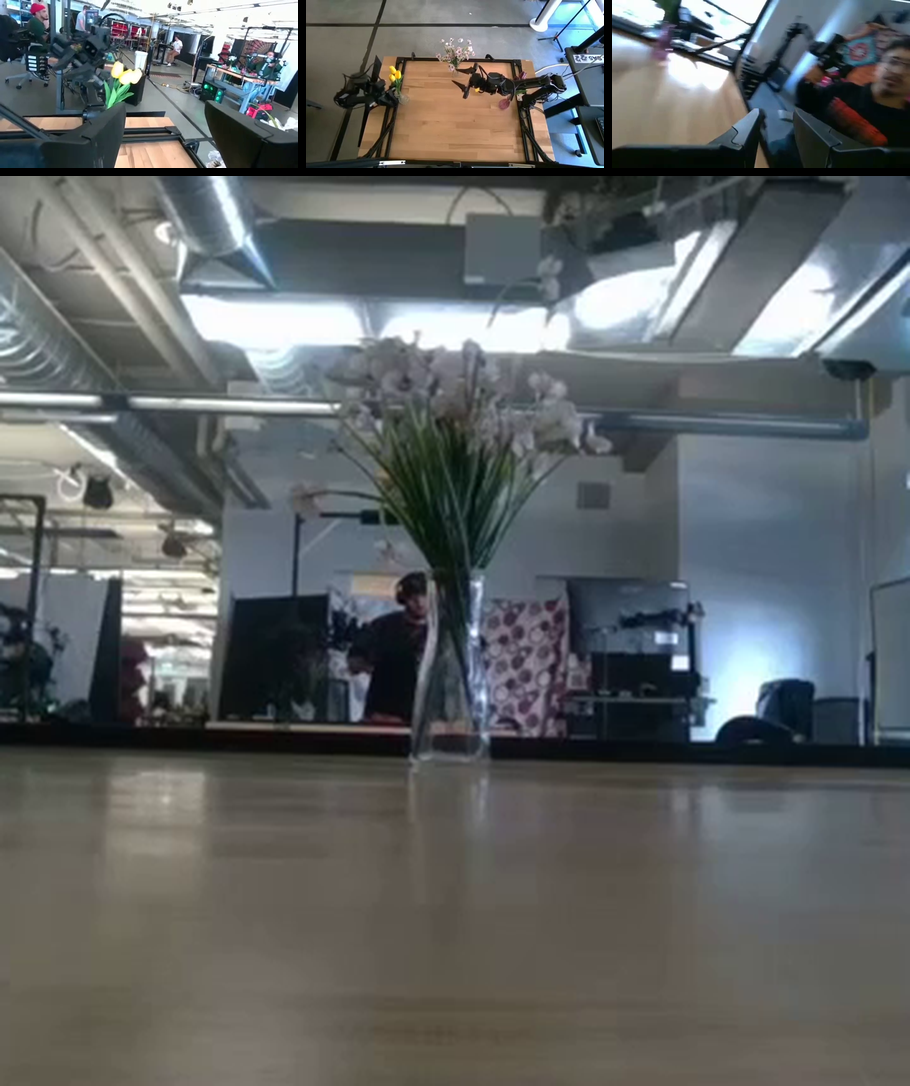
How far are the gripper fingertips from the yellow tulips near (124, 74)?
about 33.2 cm

